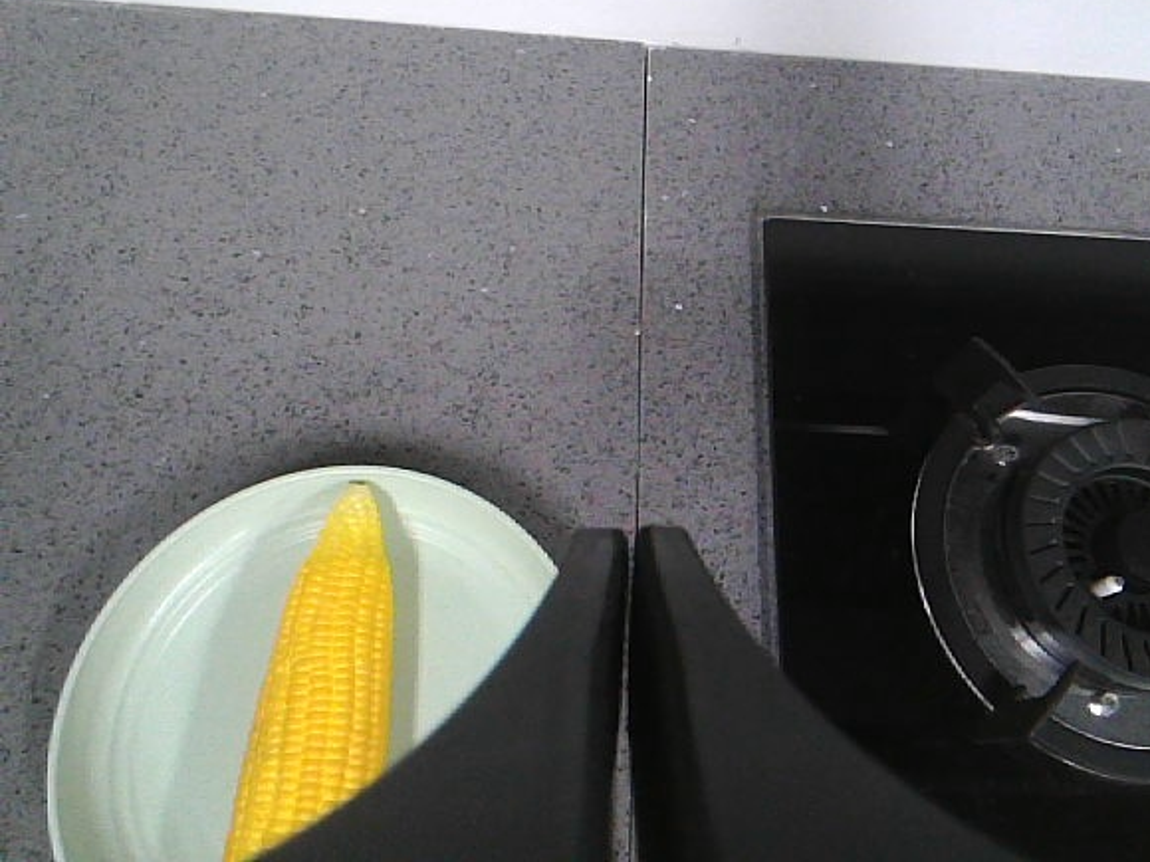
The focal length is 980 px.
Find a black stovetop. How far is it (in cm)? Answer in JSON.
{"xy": [875, 302], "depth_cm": 47.2}
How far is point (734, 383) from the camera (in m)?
0.448
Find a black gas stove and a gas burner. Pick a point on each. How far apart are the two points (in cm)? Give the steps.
Black gas stove: pixel (1020, 417), depth ≈ 43.5 cm
Gas burner: pixel (1091, 516), depth ≈ 40.8 cm
Difference across the image ≈ 4.4 cm
Depth difference = 43.5 − 40.8 = 2.7 cm
Distance = √(difference across the image² + depth difference²) = √(4.4² + 2.7²) = 5.2 cm
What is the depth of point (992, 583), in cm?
40.5
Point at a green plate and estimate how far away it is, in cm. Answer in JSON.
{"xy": [155, 708], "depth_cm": 36.6}
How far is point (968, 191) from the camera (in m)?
0.505
